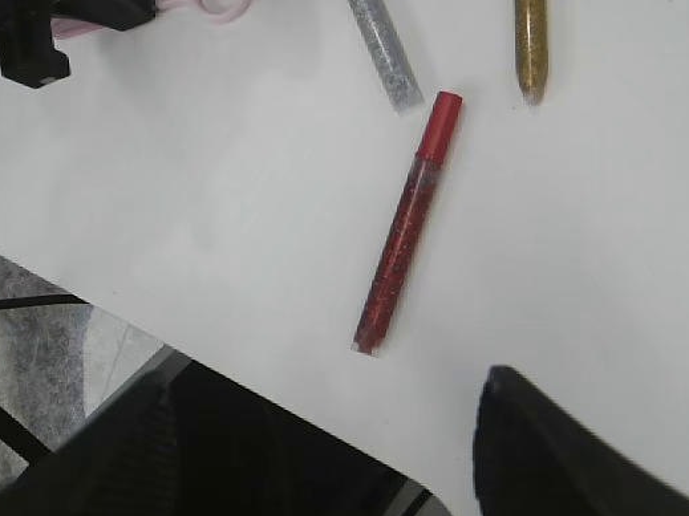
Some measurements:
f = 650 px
Q1. between the red glue at (409, 223) and the spot at pixel (44, 240) which is further from camera
A1. The spot at pixel (44, 240)

Q2. Give me the range from the camera to the spot at pixel (420, 452). Round it.
A2. 32 centimetres

Q3. Can you tell how far the spot at pixel (335, 77) is from the camera? Round it.
A3. 33 centimetres

